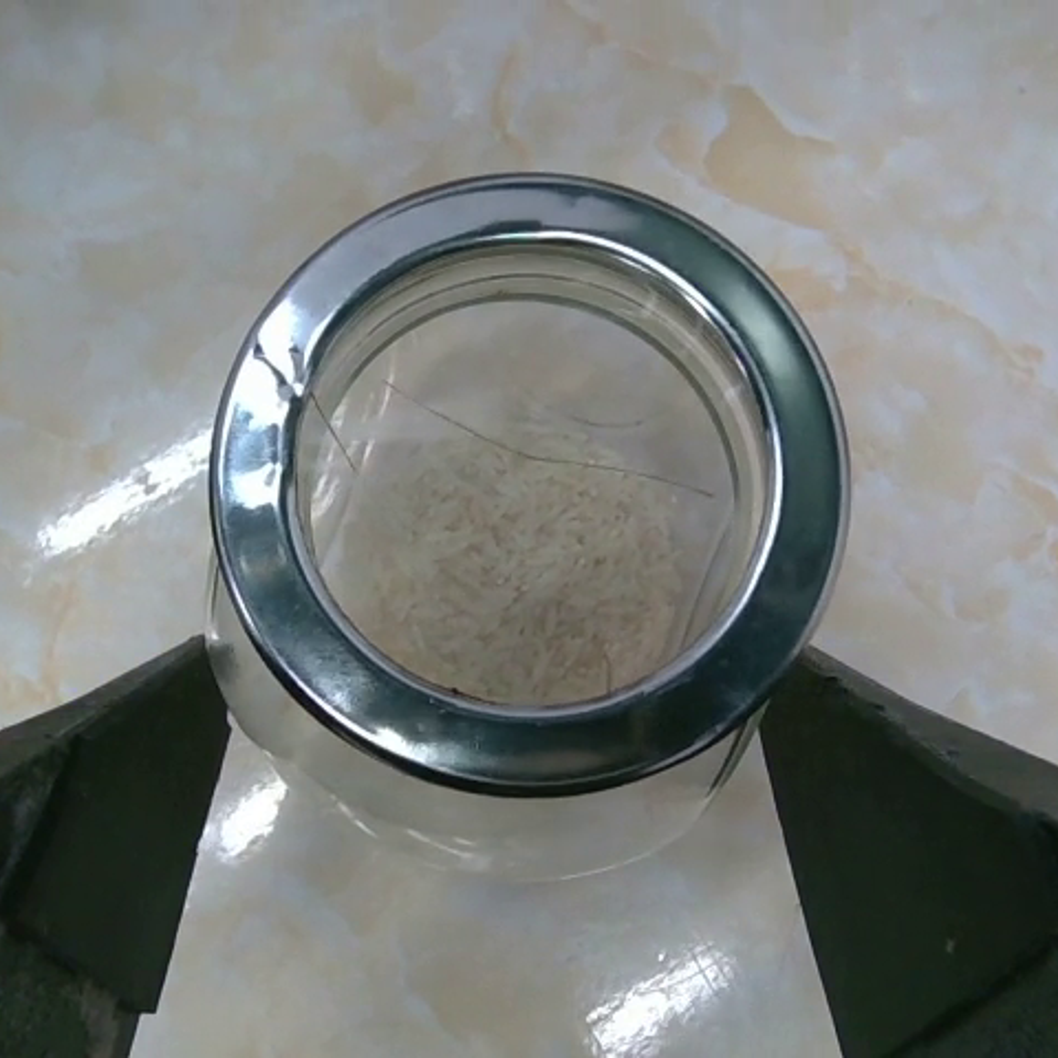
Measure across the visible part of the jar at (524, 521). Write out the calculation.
Real size ≈ 8.4 cm
Opposite edges: (239, 358), (784, 670)
Apparent size = √((784 − 239)² + (670 − 358)²) = 628 px
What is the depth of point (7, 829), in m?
0.081
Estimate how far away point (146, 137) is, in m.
0.209
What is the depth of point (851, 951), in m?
0.109
